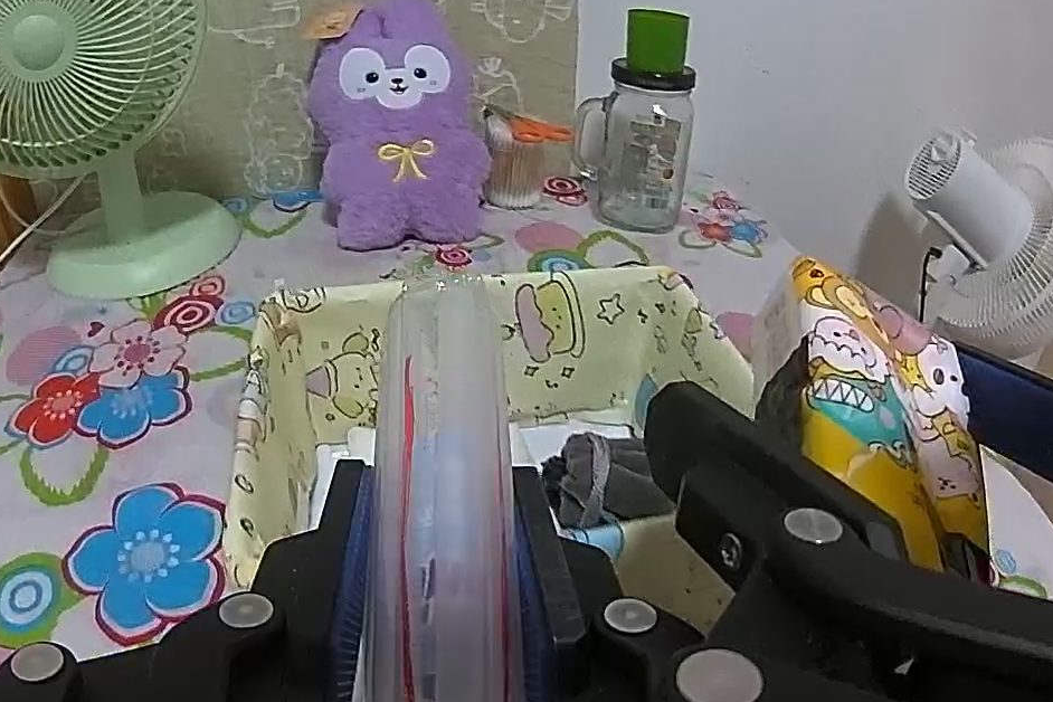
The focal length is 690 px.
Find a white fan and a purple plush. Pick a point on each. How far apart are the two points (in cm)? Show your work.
White fan: at (1005, 249), depth ≈ 58.6 cm
Purple plush: at (398, 126), depth ≈ 52.9 cm
Difference across the image ≈ 69.5 cm
Depth difference = 58.6 - 52.9 = 5.7 cm
Total distance = √(difference across the image² + depth difference²) = √(69.5² + 5.7²) = 69.7 cm
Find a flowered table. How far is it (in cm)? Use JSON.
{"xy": [10, 530], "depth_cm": 29.7}
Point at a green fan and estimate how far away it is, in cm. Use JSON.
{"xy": [55, 59], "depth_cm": 35.7}
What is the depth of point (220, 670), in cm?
6.3
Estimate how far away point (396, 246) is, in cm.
55.9
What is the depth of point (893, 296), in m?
0.85
